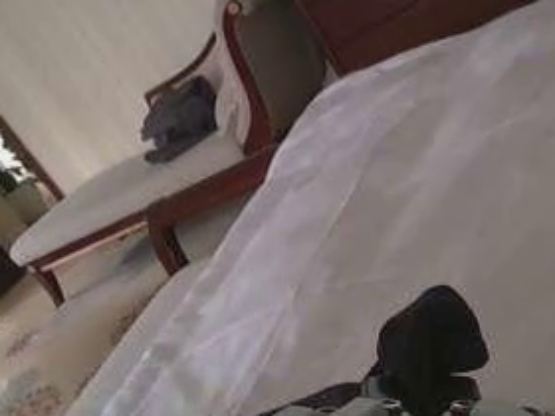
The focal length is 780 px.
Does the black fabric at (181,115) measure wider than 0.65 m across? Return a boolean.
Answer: false
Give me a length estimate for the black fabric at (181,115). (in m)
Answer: 0.38 m
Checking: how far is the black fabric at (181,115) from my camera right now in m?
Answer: 3.41 m
